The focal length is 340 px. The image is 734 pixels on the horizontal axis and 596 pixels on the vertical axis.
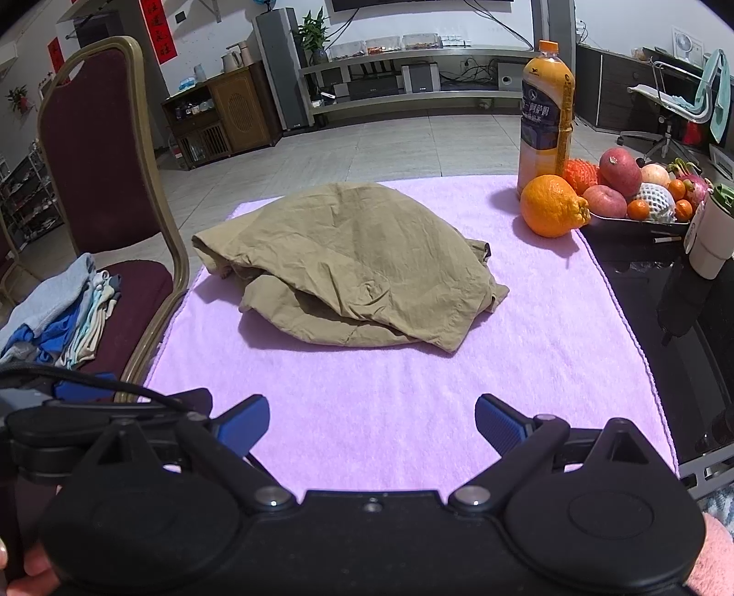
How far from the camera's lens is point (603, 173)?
43.9 centimetres

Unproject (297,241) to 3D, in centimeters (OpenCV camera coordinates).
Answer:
(-9.8, -9.6, 42.1)

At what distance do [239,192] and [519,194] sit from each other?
1520mm

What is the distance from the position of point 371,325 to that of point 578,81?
238.5cm

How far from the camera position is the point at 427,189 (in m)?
0.61

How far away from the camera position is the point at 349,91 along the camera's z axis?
6.309 ft

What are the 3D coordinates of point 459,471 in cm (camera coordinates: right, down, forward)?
(7.7, 14.0, 28.1)

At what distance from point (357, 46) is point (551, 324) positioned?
225.7 centimetres

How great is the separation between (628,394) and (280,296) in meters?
0.41

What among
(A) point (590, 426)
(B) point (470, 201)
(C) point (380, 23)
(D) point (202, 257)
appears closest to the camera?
(A) point (590, 426)

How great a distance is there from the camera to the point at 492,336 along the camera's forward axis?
1.213ft

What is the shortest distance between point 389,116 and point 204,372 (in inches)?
87.47

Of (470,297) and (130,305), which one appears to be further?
(130,305)

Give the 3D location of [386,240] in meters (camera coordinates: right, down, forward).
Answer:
(0.015, -0.092, 0.408)

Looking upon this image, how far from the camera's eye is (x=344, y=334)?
383 mm

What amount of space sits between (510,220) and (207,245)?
18.39 inches

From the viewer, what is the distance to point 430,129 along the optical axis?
178.2 centimetres

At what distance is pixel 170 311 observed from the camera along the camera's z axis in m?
0.49

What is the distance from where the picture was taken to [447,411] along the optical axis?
0.32 meters

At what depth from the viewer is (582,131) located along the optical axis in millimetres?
1615

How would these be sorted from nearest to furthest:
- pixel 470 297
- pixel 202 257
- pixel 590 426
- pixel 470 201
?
1. pixel 590 426
2. pixel 470 297
3. pixel 202 257
4. pixel 470 201

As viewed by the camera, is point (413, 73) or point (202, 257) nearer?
point (202, 257)
